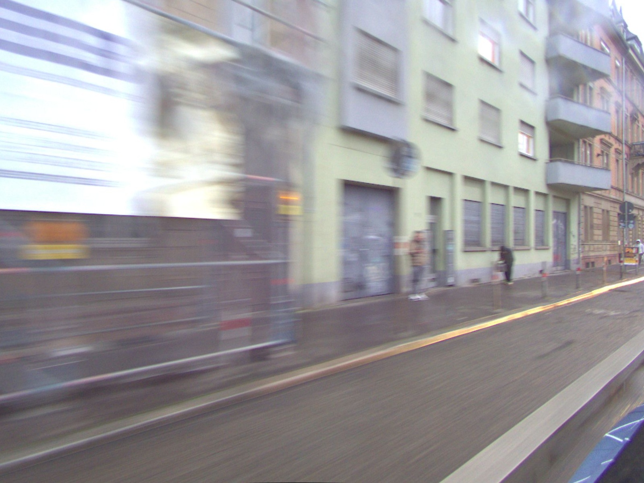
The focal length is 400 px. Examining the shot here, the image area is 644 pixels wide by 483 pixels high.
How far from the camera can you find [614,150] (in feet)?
87.7

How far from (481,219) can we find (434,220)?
290cm

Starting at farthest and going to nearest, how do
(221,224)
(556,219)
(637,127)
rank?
(637,127)
(556,219)
(221,224)

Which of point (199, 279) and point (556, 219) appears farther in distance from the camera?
point (556, 219)

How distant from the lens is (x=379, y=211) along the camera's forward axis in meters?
10.7

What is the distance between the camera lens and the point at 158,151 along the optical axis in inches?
156

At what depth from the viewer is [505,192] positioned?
15.8m

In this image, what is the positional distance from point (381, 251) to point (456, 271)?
3.54 meters

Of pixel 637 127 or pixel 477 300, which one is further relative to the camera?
pixel 637 127

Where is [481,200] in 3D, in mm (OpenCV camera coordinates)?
(5645, -1392, 14516)

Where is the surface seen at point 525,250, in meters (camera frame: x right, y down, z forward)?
(8.17, 0.36, 16.67)

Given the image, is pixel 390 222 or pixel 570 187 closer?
pixel 390 222

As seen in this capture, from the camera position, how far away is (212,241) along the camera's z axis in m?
7.35

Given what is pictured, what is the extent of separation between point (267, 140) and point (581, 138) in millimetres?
22605

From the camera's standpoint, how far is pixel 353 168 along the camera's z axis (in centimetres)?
950

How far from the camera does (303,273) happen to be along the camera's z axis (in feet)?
27.8

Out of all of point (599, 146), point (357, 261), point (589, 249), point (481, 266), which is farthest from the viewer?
point (599, 146)

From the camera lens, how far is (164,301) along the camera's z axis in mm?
6219

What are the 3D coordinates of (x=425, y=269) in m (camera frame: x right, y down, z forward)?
(2.62, 0.69, 10.36)

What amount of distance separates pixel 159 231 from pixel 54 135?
316 centimetres

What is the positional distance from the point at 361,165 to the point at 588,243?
739 inches

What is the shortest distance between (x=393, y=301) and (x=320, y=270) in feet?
6.69

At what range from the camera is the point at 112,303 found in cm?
578
